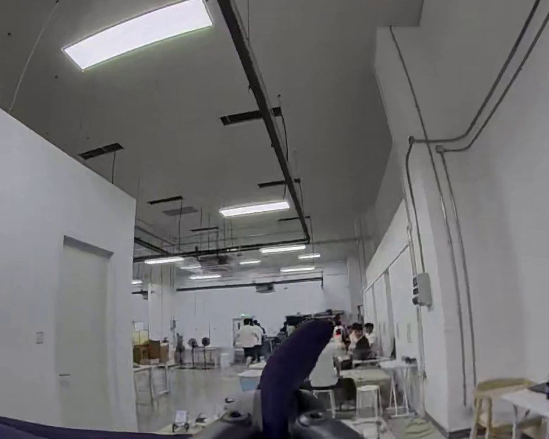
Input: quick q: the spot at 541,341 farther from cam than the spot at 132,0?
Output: No
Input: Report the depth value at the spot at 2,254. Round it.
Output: 2.0 m
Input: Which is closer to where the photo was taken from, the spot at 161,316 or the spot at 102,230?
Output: The spot at 102,230
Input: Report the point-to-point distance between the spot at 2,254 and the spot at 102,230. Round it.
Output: 1.4 m
